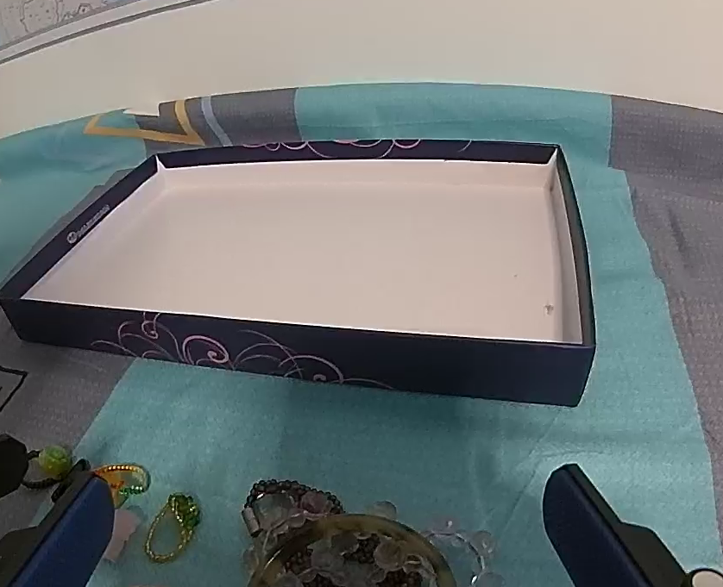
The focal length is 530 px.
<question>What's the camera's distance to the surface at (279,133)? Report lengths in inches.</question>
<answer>17.2</answer>
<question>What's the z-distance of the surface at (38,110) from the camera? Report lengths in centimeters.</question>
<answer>50.7</answer>
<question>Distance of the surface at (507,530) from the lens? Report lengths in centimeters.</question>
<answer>15.3</answer>
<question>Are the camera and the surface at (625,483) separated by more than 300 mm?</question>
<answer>No.</answer>
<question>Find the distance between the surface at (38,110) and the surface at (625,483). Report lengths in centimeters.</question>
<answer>64.6</answer>
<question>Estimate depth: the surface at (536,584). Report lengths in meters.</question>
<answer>0.136</answer>
